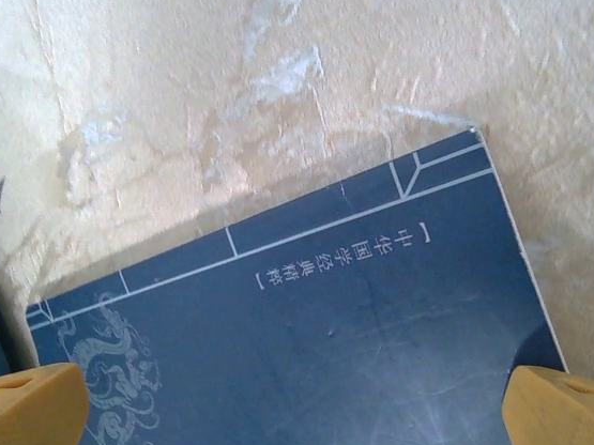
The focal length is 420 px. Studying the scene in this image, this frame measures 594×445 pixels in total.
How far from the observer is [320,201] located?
108 millimetres

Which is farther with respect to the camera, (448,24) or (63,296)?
(63,296)

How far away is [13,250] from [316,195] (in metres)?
0.15

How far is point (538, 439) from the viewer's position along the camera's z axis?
8.1 cm

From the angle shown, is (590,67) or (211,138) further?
(211,138)

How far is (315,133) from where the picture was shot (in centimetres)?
11.0

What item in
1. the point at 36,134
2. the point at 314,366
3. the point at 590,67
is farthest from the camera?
the point at 36,134

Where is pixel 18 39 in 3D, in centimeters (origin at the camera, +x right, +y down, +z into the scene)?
(-10.1, -6.7, 15.3)

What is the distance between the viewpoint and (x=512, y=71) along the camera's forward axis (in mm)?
88

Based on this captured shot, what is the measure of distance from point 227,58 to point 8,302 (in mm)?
162

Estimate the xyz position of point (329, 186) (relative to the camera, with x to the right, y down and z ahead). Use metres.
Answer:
(0.008, -0.009, 0.106)

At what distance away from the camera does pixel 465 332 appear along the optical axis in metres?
0.10

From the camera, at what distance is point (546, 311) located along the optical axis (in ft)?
0.30

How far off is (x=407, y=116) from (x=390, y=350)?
0.06 m

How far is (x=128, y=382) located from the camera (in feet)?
0.49

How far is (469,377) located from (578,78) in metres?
0.07

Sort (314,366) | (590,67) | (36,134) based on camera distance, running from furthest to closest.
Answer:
(36,134) → (314,366) → (590,67)

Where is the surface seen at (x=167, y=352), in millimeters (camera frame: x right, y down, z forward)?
(-43, 43, 139)

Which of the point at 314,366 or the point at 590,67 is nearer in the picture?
the point at 590,67

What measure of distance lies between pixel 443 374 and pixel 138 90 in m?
0.12

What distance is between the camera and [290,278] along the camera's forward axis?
11.4 centimetres

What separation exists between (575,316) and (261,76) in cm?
9.5

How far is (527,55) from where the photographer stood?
0.09 metres
